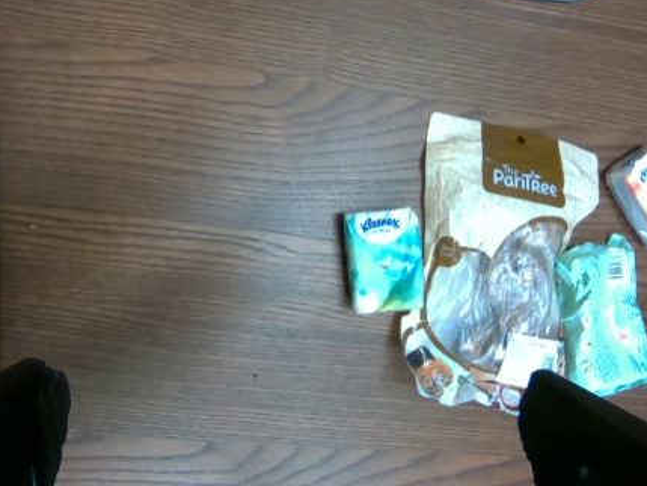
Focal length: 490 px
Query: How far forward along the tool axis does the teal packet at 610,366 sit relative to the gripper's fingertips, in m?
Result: 0.224
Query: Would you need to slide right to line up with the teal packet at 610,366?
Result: yes
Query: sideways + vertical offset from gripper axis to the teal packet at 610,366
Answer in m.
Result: right: 0.255, then down: 0.205
